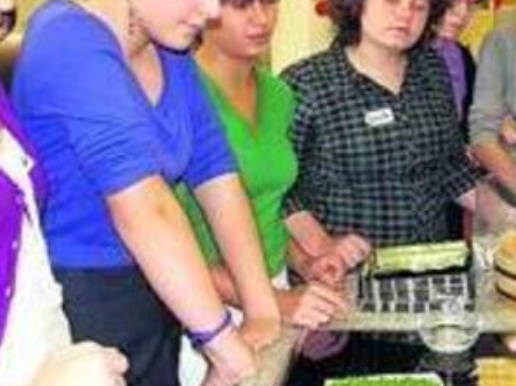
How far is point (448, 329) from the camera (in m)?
1.410
